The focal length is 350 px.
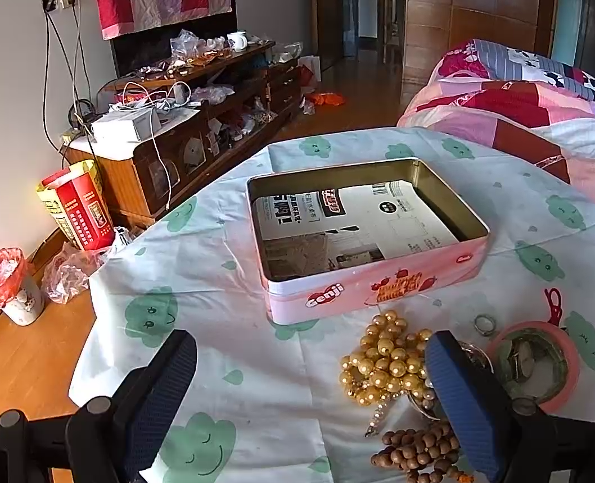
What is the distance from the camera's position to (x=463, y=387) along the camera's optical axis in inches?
3.19

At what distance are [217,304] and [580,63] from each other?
160.22 inches

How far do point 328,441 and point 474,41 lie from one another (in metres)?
2.118

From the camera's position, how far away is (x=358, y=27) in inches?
157.26

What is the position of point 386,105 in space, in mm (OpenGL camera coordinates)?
(665, 1027, -2405)

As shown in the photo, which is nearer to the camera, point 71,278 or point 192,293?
point 192,293

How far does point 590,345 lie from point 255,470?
286 millimetres

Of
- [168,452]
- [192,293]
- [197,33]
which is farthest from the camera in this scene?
[197,33]

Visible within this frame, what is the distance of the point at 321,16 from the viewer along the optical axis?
2833 millimetres

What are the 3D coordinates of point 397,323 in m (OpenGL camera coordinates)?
(0.076, -0.062, -0.251)

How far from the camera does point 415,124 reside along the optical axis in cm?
88.2

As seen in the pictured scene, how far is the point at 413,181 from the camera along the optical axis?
0.390 meters

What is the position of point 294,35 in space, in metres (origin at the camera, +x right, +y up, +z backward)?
(-0.040, 1.764, -2.584)

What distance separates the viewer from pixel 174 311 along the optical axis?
0.259 meters

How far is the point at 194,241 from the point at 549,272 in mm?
358

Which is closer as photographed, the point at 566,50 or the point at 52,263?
the point at 52,263

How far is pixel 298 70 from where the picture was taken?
203.8 centimetres

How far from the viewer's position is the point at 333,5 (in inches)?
119.67

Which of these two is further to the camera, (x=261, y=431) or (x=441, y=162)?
(x=441, y=162)

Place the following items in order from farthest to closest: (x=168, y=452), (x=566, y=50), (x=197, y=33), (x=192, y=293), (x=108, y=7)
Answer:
(x=566, y=50) → (x=197, y=33) → (x=108, y=7) → (x=192, y=293) → (x=168, y=452)

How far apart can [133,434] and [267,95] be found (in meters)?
1.932

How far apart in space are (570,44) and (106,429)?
418.4 centimetres

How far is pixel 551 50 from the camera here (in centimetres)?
187.9
